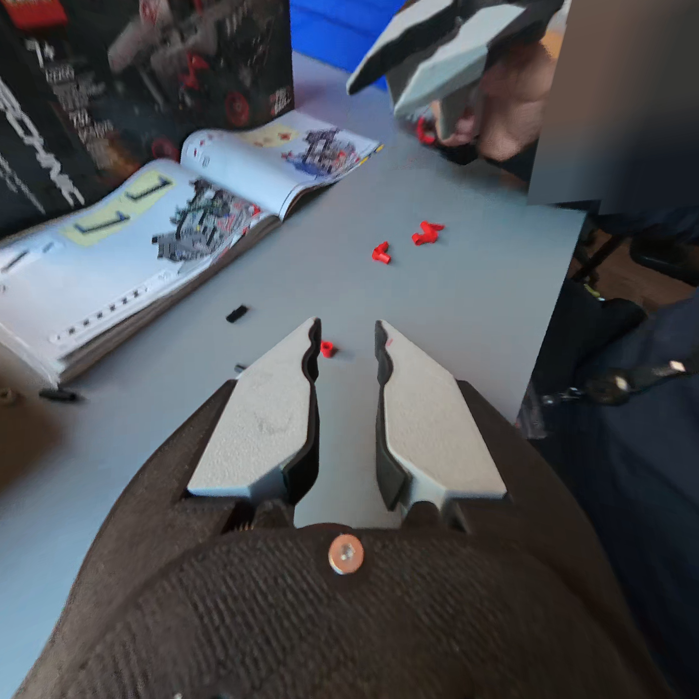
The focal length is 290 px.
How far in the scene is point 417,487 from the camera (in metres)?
0.067

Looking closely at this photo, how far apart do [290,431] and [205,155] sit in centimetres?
30.8

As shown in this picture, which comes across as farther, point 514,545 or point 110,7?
point 110,7

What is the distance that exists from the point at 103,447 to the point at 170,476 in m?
0.127

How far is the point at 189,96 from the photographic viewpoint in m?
0.263

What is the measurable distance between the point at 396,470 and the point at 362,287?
0.596ft

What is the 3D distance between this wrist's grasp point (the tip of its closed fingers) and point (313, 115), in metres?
0.370

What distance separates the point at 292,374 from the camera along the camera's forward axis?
0.096 m

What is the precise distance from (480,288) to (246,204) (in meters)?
0.210

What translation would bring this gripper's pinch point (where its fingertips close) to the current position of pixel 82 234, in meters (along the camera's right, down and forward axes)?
(-0.205, -0.073, 0.072)

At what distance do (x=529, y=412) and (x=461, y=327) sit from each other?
0.121m

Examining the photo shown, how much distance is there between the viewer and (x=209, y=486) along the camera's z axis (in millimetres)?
64

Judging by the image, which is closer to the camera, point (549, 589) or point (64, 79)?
point (549, 589)

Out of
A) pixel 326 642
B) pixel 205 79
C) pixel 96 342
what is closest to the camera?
pixel 326 642

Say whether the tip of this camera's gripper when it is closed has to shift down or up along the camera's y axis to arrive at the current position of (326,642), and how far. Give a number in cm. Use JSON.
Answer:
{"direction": "down", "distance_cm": 5.6}

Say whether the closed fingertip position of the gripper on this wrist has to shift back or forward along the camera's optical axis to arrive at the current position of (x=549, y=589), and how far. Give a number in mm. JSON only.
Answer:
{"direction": "back", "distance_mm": 106}

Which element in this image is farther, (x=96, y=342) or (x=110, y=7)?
(x=110, y=7)

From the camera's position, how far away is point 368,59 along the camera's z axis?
196mm

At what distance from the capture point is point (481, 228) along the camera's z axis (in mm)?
291

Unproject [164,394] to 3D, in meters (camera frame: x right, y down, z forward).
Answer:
(-0.108, 0.027, 0.172)

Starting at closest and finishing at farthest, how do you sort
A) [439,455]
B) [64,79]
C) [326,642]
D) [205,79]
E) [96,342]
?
[326,642] → [439,455] → [96,342] → [64,79] → [205,79]

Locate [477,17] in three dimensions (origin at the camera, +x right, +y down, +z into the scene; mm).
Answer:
(83, -215, 190)

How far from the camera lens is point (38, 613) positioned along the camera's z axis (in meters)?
0.119

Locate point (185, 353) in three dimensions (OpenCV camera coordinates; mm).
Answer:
(-104, 3, 187)

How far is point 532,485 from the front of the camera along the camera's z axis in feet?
0.211

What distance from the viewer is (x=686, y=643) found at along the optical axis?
0.582 feet

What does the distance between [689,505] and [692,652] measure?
0.290ft
